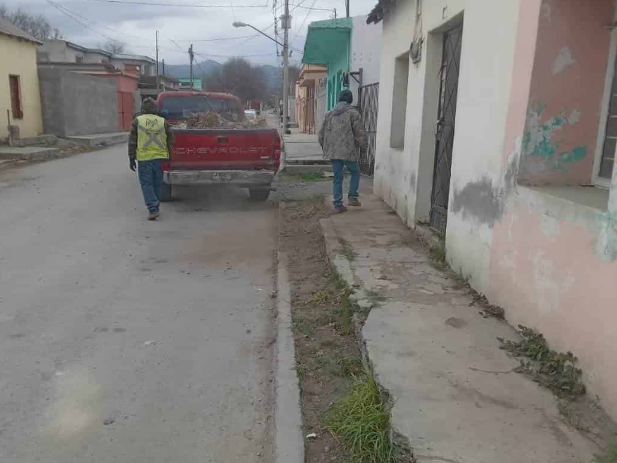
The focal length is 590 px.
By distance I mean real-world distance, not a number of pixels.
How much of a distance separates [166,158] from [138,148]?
0.45 meters

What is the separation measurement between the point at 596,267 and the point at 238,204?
8434 mm

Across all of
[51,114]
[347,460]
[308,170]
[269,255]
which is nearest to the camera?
[347,460]

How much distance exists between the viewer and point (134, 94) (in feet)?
121

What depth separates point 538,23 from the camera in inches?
157

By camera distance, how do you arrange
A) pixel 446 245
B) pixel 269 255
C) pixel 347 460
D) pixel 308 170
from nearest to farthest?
pixel 347 460 < pixel 446 245 < pixel 269 255 < pixel 308 170

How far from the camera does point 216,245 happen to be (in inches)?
309

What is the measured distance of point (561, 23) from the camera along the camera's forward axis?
3.97 m

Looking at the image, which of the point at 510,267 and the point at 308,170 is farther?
the point at 308,170

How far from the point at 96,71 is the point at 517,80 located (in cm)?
3356

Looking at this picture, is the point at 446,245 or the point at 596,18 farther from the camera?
the point at 446,245

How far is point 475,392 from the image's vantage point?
3.32 metres

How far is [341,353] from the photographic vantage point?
438 centimetres

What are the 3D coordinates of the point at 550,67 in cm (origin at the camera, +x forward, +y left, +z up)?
(403, -161, 109)

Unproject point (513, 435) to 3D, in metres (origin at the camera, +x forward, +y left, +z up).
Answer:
(2.90, -1.00, -1.00)

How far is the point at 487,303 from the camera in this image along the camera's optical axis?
4718 millimetres

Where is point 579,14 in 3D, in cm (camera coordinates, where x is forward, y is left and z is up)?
(400, -178, 143)

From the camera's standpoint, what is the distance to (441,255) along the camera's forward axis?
19.9 ft

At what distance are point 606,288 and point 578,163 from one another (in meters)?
1.44

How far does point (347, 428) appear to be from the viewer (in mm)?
3237

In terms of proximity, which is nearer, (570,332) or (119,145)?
(570,332)

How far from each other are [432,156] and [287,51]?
25.6 metres

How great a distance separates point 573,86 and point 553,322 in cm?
161
